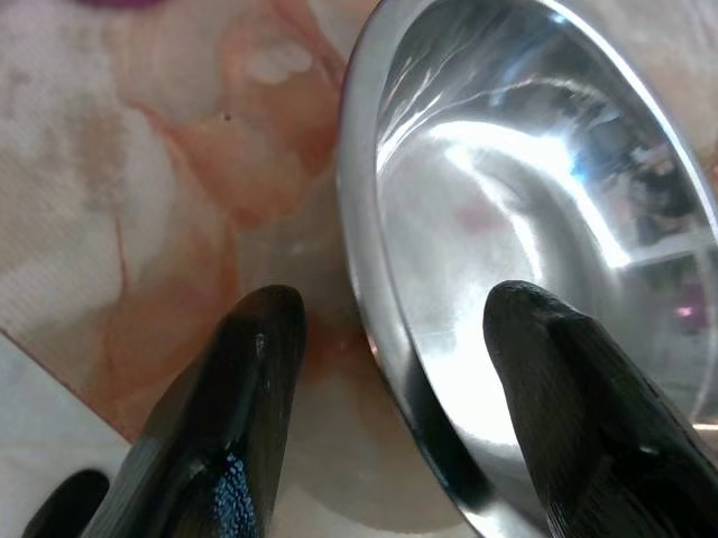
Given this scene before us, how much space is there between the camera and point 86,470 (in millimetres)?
673

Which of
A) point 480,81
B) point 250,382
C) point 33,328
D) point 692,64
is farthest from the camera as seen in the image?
point 692,64

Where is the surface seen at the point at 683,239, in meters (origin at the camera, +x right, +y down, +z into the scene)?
(0.117, -0.010, 0.164)

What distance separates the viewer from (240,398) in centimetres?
6.2

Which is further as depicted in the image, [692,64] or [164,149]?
[692,64]

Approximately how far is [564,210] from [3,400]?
31.18 inches

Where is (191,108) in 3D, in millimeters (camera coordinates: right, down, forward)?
(-45, -41, 118)

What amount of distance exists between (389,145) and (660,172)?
0.104 meters

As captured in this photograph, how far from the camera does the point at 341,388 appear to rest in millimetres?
106

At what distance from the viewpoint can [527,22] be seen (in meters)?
0.133

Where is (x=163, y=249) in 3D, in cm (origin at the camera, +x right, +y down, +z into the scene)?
(-4.6, -0.4, 10.4)

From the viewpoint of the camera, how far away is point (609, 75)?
15.4 centimetres

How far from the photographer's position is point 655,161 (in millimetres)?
164

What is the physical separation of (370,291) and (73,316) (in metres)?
0.062

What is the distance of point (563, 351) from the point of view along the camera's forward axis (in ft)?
0.234

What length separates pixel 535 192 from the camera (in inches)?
6.60

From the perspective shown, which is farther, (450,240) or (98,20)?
(450,240)

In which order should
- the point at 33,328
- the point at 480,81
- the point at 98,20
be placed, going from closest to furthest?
the point at 33,328 < the point at 98,20 < the point at 480,81

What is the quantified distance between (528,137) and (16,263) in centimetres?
15.5

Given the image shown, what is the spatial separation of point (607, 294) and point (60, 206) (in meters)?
0.180

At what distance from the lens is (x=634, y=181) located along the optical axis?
167mm

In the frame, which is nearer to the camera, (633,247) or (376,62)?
(376,62)

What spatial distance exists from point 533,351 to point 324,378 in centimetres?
4.9
